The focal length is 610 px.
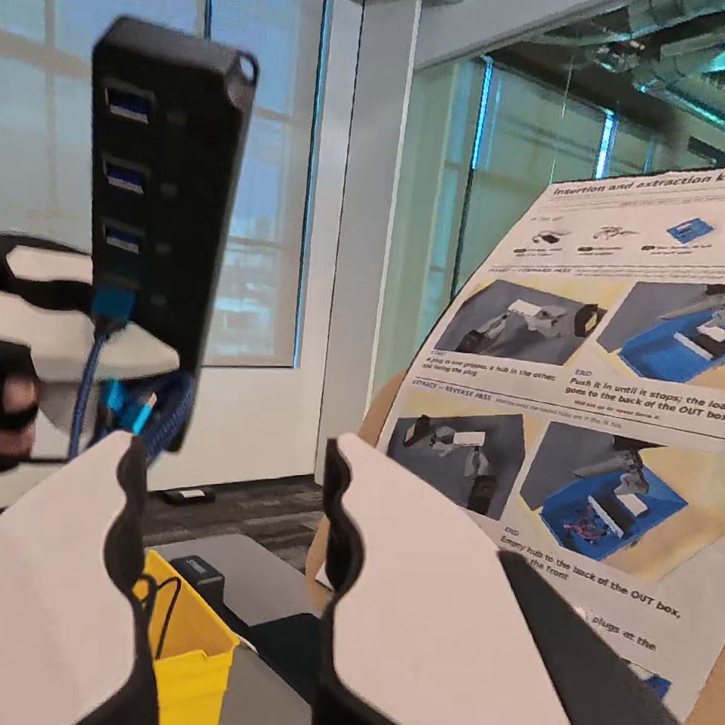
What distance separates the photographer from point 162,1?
3118 millimetres

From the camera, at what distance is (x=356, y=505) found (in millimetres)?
102

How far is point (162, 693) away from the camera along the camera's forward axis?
434mm

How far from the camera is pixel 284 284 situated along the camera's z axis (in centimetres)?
376.4

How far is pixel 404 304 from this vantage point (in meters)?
3.960

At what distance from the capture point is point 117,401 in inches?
8.90

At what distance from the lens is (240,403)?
3.542 metres

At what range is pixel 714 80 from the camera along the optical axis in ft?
16.550

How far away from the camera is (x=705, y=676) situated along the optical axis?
0.336 meters
